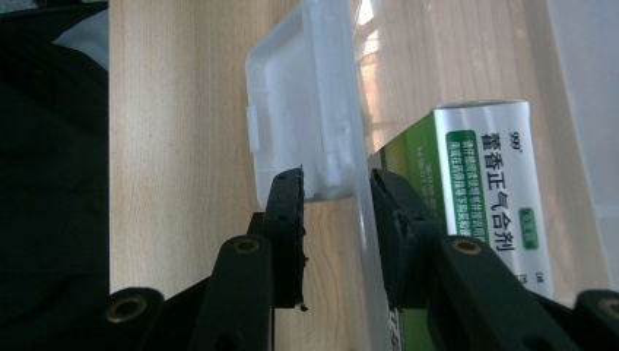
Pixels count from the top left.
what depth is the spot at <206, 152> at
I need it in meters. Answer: 0.187 m
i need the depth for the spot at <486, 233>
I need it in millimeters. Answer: 88 mm
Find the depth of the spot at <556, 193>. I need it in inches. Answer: 7.3 in
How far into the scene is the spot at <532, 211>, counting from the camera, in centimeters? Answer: 8.9 cm
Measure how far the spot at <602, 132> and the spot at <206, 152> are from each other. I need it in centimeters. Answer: 23.8 cm
